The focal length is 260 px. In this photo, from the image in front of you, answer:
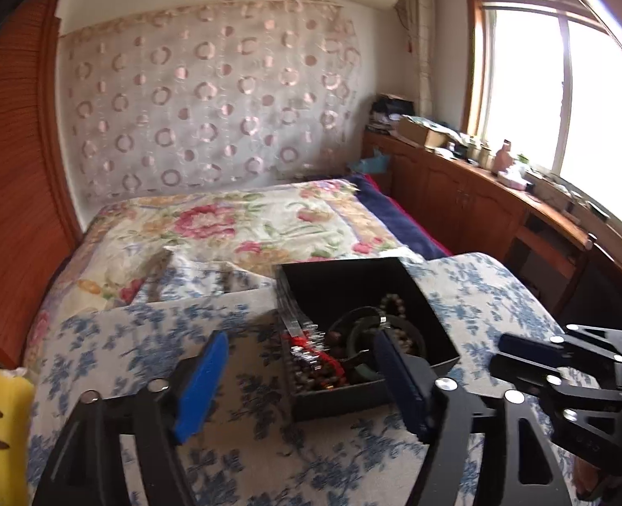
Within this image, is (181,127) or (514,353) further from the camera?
(181,127)

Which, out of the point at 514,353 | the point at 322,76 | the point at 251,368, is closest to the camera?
the point at 514,353

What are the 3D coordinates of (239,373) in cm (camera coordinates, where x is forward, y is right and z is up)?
(19.6, -6.0, -10.2)

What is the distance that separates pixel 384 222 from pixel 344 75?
4.623ft

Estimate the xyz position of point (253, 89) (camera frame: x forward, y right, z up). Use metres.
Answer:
(1.552, -0.396, 1.181)

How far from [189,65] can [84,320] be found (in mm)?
1827

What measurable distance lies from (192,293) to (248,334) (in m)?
0.437

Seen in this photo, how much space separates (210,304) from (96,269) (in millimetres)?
688

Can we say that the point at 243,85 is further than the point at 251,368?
Yes

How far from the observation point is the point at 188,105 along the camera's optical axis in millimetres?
1439

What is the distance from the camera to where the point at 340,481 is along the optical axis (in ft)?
0.412

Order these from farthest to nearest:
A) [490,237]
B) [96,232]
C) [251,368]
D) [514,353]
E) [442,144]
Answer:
[442,144], [490,237], [96,232], [251,368], [514,353]

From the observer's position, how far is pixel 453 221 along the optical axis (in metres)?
1.367

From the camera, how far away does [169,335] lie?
218 mm

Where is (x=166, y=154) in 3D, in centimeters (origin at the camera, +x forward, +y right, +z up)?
(156.7, -104.2, 73.4)

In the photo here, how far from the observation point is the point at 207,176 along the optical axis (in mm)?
1789

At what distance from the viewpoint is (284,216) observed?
3.435ft

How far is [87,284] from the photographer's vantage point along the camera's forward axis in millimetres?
544

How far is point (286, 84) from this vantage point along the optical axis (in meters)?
1.603

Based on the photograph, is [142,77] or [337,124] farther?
[337,124]

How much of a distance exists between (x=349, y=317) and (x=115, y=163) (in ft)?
6.680

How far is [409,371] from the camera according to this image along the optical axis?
7.7 centimetres

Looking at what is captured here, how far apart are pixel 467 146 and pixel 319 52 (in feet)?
4.173
